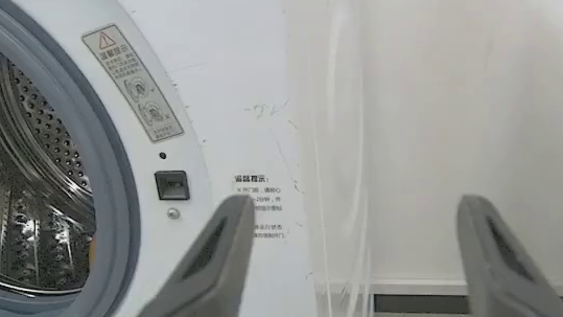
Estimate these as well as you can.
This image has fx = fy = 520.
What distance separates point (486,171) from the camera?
83.5cm.
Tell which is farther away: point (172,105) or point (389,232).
Point (389,232).
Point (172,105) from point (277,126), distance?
7.9cm.
